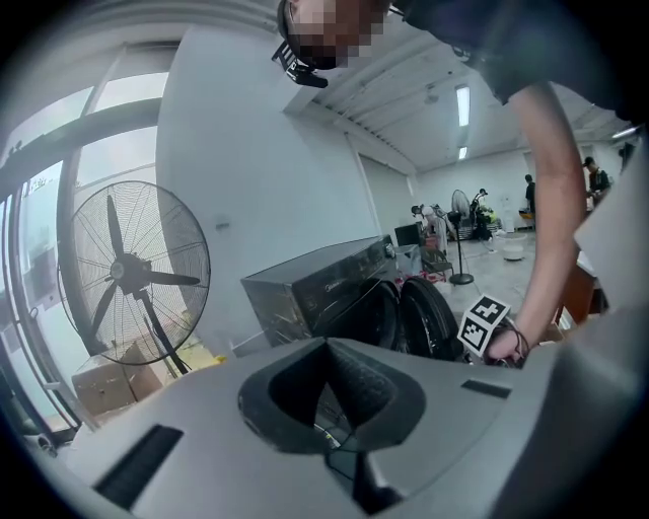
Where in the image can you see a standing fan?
[127, 273]

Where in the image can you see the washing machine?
(315, 288)

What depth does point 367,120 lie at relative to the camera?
241.2 cm
